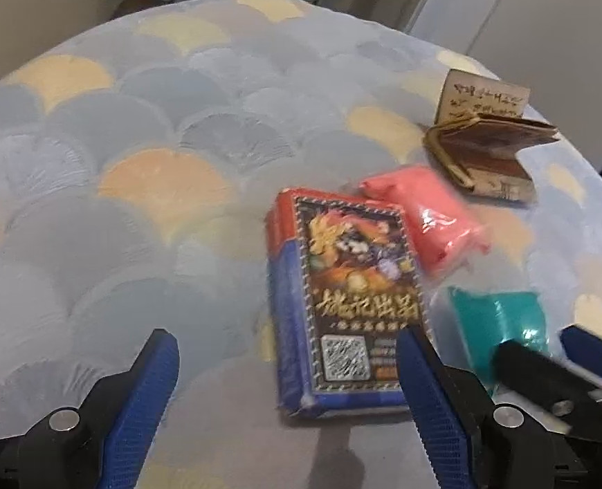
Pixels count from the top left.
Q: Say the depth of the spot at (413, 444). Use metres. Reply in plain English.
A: The spot at (413, 444) appears at a camera distance of 0.146 m.
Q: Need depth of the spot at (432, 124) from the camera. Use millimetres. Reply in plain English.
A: The spot at (432, 124) sits 289 mm from the camera.
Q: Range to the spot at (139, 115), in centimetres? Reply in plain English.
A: The camera is separated from the spot at (139, 115) by 19.4 cm.
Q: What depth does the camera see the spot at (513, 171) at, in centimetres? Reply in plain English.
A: The camera is separated from the spot at (513, 171) by 26.9 cm.
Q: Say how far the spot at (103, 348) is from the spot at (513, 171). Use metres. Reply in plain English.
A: Taking depth into account, the spot at (103, 348) and the spot at (513, 171) are 0.269 m apart.
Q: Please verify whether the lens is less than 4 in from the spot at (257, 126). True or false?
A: false
